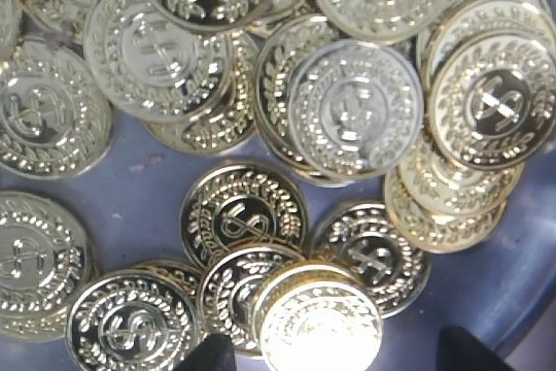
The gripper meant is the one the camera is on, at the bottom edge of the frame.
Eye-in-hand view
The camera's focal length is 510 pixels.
What's the spacing between the jaw tips and the bright coin seen at (320, 334)? (in millimeters) Format: JSON
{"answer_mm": 20}
